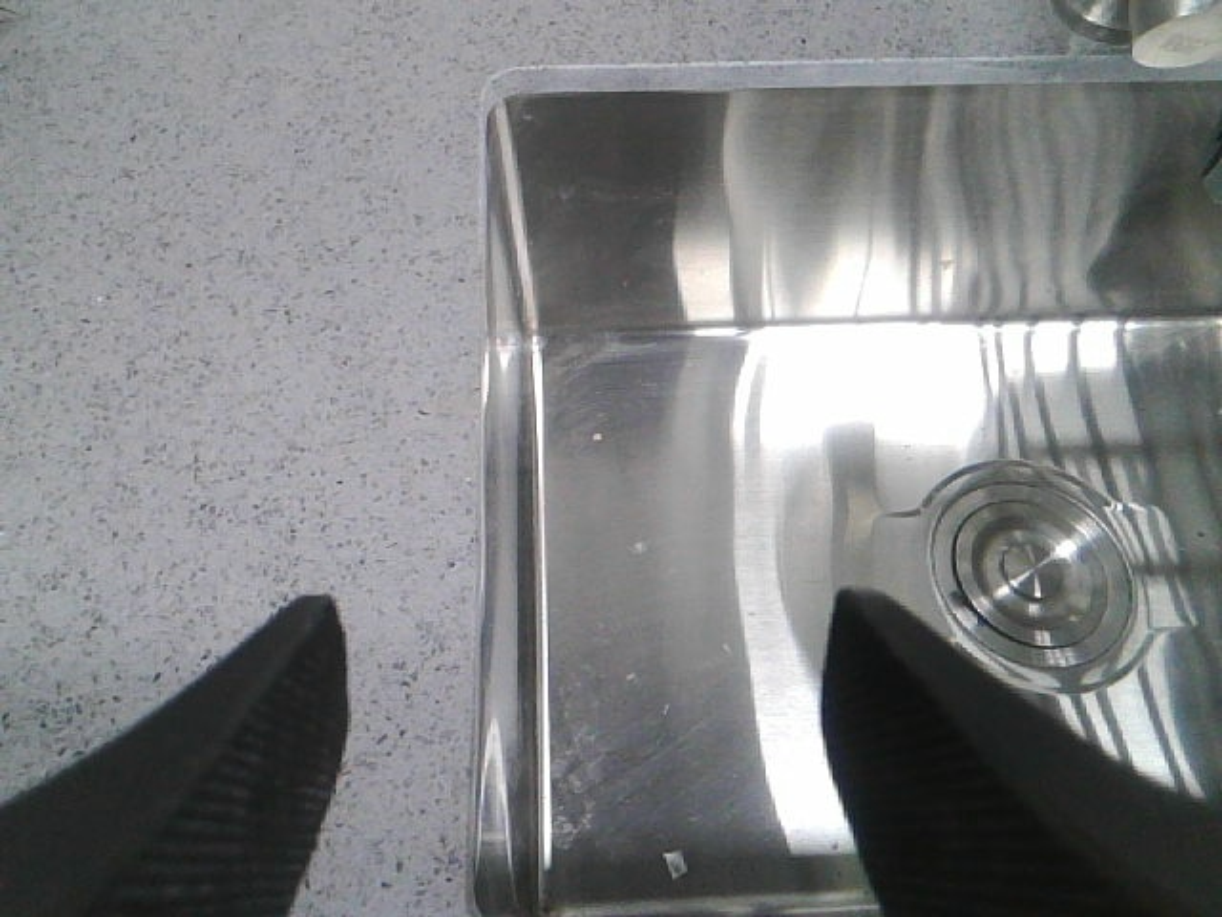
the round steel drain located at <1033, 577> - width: 0.110 m
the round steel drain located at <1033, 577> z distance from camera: 0.534 m
